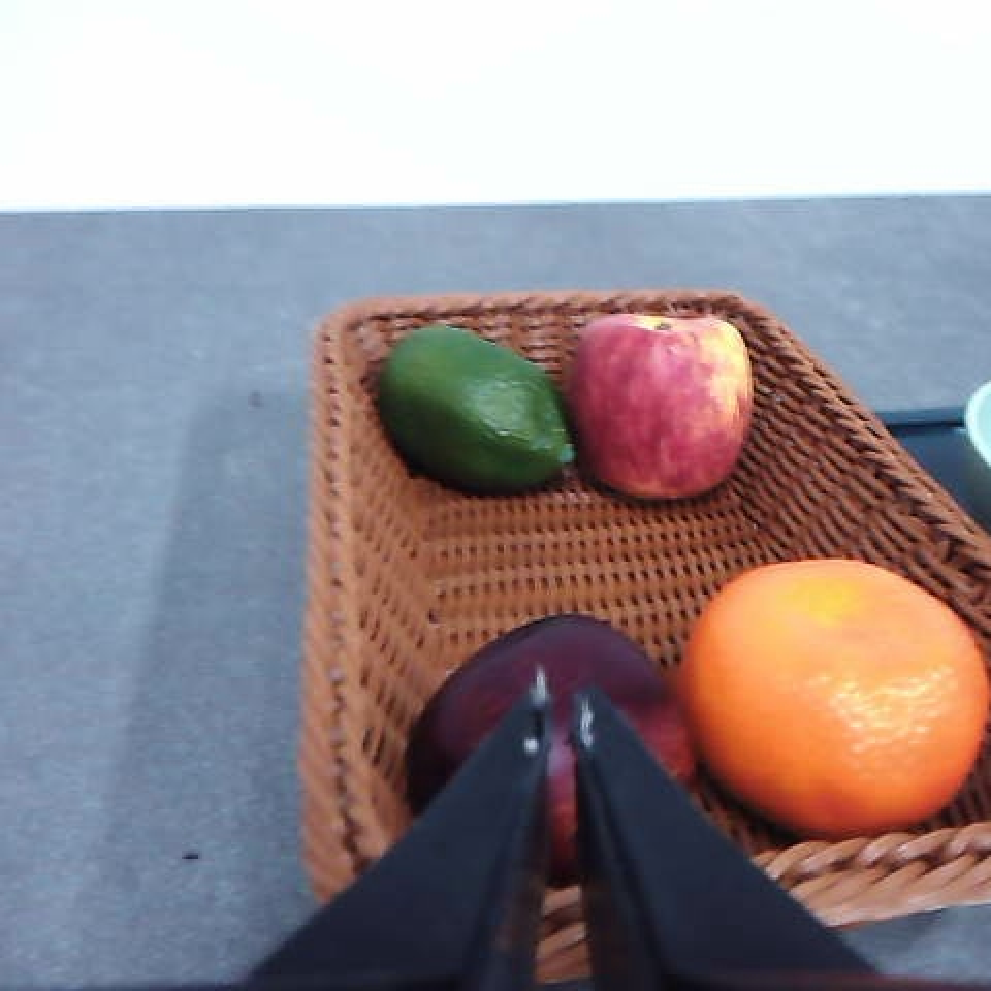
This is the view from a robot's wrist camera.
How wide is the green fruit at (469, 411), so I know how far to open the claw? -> 80mm.
